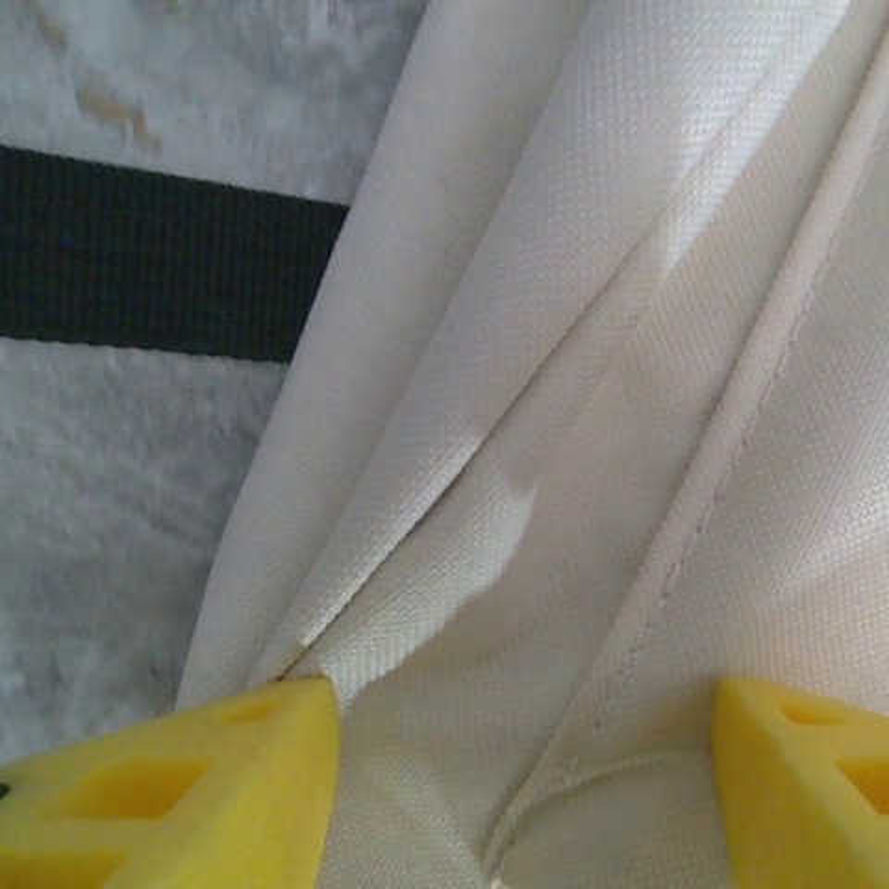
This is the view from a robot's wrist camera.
- Compute the x-y correction (gripper frame, no approach) needed to point the gripper at the bag fabric at <689, 371>.
- 0.022m right; 0.039m up
- the depth at the bag fabric at <689, 371>?
- 0.095m
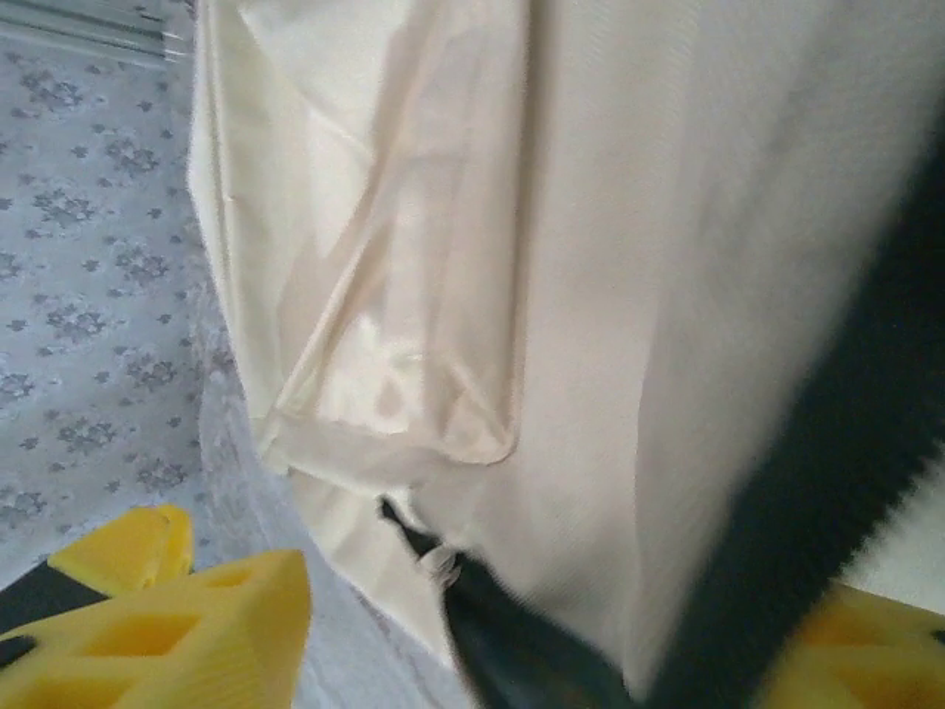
- Compute the x-y correction (gripper frame, no approach) needed to point the gripper at the student bag at <620, 296>.
- 0.039m right; 0.020m up
- the depth at the student bag at <620, 296>?
- 0.156m
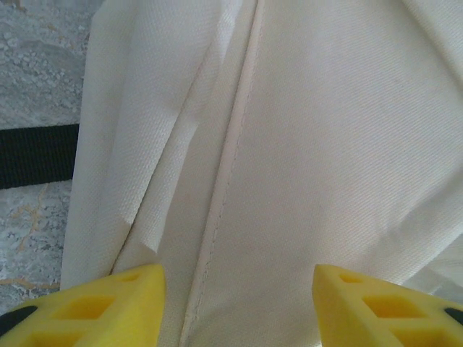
- Compute the x-y correction (gripper frame, no approach) needed to point the gripper at the black strap.
- 0.090m left; 0.025m up
- the depth at the black strap?
- 0.124m
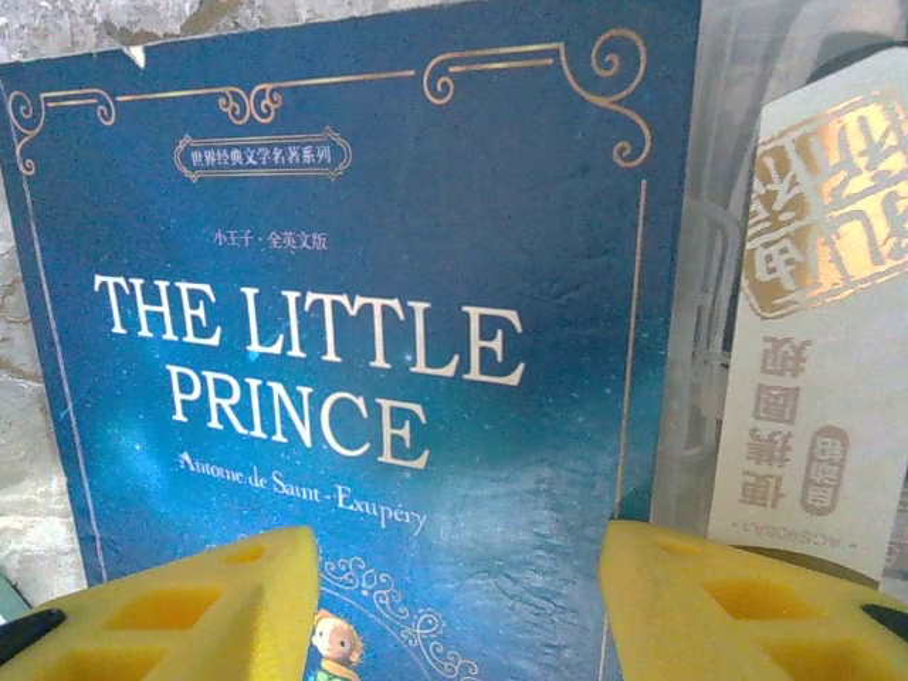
- Compute the x-y correction (gripper frame, no approach) needed to point the gripper at the white gold-lettered label.
- 0.052m right; 0.037m up
- the depth at the white gold-lettered label?
- 0.079m
